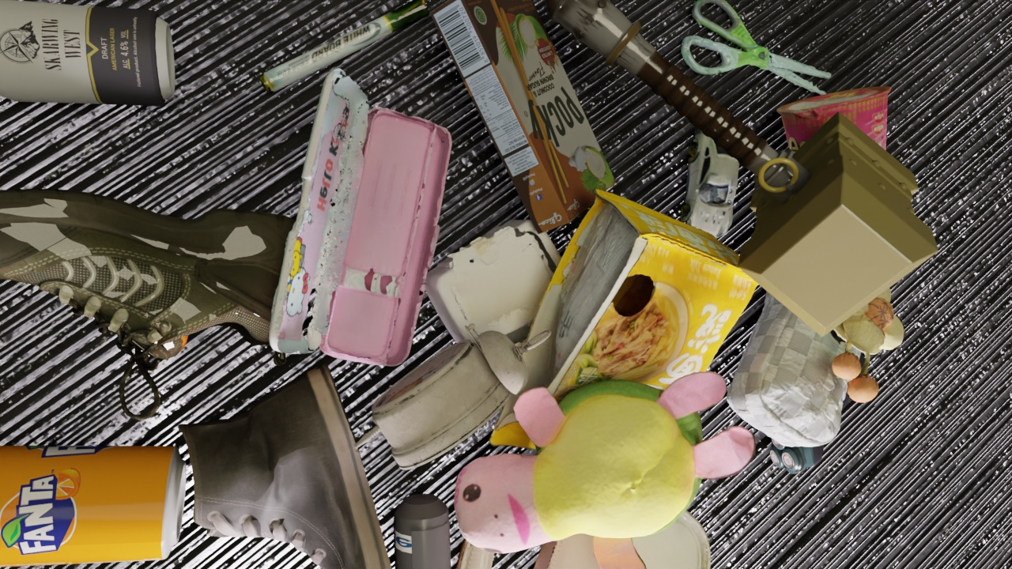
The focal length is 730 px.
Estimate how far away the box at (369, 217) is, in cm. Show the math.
Edge pixels: (342, 69), (280, 352)
True span parallel to the image plane ≈ 22.1 cm
Apparent span = √((342 − 280)² + (352 − 69)²) = 290 px
Depth = focal length × true span ÷ apparent span = 730 × 22.1 ÷ 290 = 55.6 cm
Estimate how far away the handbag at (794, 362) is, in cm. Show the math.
Edge pixels: (830, 332), (784, 446)
True span parallel to the image plane ≈ 11.3 cm
Apparent span = √((830 − 784)² + (446 − 332)²) = 123 px
Depth = focal length × true span ÷ apparent span = 730 × 11.3 ÷ 123 = 67.1 cm
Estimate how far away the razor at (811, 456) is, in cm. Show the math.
Edge pixels: (867, 359), (785, 470)
True span parallel to the image plane ≈ 13.8 cm
Apparent span = √((867 − 785)² + (470 − 359)²) = 138 px
Depth = focal length × true span ÷ apparent span = 730 × 13.8 ÷ 138 = 73.0 cm
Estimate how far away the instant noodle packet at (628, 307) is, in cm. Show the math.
Edge pixels: (654, 210), (558, 399)
True span parallel to the image plane ≈ 17.5 cm
Apparent span = √((654 − 558)² + (399 − 210)²) = 212 px
Depth = focal length × true span ÷ apparent span = 730 × 17.5 ÷ 212 = 60.3 cm
